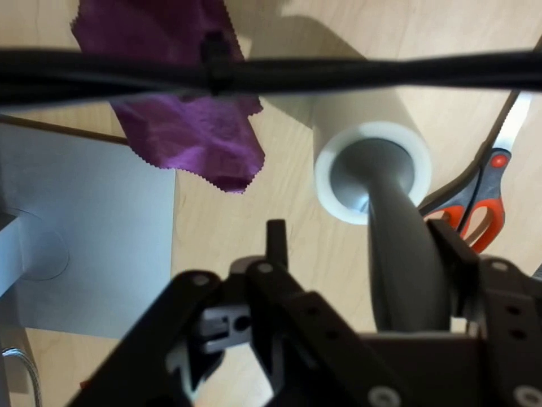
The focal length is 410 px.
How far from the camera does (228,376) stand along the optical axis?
1.680ft

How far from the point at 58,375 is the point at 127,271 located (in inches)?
8.81

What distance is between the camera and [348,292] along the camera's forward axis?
42.3cm

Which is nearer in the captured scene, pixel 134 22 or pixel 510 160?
pixel 134 22

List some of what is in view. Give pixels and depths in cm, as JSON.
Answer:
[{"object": "purple cloth", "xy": [191, 130], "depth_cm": 33.4}, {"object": "lint roller", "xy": [397, 220], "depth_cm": 16.5}]

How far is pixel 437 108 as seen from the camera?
315 millimetres

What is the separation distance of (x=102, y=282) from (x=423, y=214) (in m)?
0.316

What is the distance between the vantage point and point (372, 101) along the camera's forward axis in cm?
23.9

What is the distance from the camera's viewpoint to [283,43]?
0.297m

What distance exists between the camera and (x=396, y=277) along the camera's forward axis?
141 mm

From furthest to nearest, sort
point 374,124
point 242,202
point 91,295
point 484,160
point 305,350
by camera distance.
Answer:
point 91,295 → point 242,202 → point 484,160 → point 374,124 → point 305,350

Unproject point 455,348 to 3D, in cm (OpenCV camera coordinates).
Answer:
(4.2, 3.3, 9.2)

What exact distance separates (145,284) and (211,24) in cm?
26.0

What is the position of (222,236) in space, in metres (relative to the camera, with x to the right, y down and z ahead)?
(-0.046, 0.031, 0.394)

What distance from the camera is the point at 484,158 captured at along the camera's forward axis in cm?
32.6

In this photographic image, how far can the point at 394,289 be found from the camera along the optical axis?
5.42 inches

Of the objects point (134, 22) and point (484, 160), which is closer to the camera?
point (134, 22)

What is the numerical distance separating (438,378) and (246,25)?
268mm
